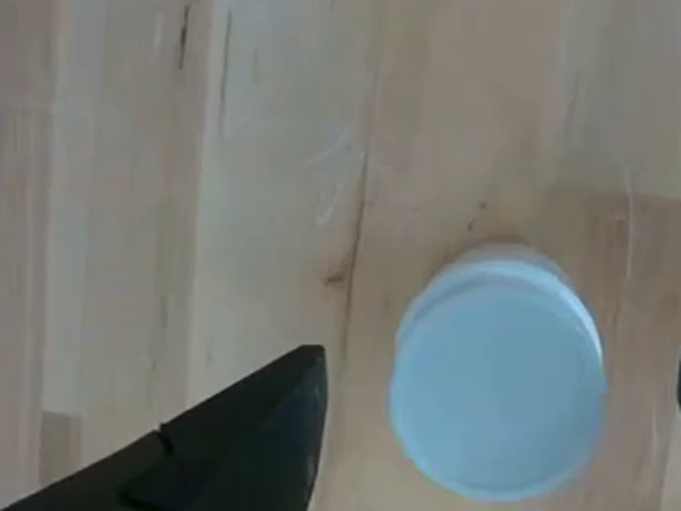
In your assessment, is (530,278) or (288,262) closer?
(530,278)

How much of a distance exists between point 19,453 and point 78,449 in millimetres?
19

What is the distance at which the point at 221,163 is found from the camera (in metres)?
0.191

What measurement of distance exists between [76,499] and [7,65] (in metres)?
0.174

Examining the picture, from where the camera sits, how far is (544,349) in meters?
0.101

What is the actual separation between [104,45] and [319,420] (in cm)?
14.0

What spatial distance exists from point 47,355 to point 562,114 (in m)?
0.163

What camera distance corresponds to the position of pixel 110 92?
7.80 inches

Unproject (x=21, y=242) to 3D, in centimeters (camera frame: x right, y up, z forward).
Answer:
(-9.1, 0.4, 21.0)

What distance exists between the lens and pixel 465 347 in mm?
104

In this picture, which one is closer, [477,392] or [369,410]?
[477,392]

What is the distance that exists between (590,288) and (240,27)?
0.117 metres

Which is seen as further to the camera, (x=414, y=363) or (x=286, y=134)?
(x=286, y=134)

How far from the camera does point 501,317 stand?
10.3 cm

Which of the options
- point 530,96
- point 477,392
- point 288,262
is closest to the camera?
point 477,392

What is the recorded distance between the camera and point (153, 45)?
0.194 meters

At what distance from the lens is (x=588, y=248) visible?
0.543 feet

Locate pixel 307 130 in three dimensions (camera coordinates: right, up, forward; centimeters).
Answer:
(-0.8, 3.3, 18.4)

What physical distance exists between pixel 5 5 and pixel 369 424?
0.156 meters

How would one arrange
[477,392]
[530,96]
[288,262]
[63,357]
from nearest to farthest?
[477,392]
[530,96]
[288,262]
[63,357]

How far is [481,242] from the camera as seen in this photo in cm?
17.3

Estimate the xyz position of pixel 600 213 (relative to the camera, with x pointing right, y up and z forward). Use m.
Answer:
(0.067, 0.011, 0.164)

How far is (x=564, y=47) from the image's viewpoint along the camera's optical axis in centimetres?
16.3
